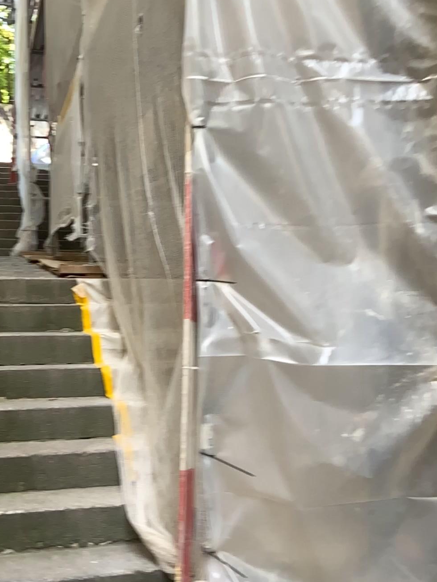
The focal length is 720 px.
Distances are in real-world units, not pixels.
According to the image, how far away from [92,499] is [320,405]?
112cm

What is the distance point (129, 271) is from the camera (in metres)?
3.59

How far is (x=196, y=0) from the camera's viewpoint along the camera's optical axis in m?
2.56

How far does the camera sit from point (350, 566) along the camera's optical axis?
237cm

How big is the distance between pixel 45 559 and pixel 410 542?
130 centimetres

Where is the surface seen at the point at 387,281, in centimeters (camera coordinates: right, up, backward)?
(58, 3, -249)

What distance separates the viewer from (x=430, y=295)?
2455mm

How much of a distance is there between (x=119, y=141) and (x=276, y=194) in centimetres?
153

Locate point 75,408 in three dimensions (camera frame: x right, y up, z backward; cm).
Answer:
(-70, -58, -348)

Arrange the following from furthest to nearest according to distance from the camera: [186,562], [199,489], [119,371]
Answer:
[119,371] → [199,489] → [186,562]

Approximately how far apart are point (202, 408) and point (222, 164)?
0.84 meters

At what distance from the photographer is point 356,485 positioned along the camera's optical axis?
7.71ft

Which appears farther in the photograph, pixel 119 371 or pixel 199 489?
pixel 119 371

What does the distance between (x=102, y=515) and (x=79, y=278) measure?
2160 mm

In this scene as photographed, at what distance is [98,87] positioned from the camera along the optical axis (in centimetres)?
435

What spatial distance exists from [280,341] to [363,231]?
1.61ft

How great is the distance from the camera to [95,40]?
176 inches

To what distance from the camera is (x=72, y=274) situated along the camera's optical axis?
15.7ft

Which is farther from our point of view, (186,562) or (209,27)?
(209,27)

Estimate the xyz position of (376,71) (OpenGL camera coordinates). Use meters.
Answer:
(0.55, 0.76, -2.53)

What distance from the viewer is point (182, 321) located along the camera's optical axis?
2561mm

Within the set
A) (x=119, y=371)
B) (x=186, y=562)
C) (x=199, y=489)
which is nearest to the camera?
(x=186, y=562)

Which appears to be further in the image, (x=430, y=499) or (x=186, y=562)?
(x=430, y=499)
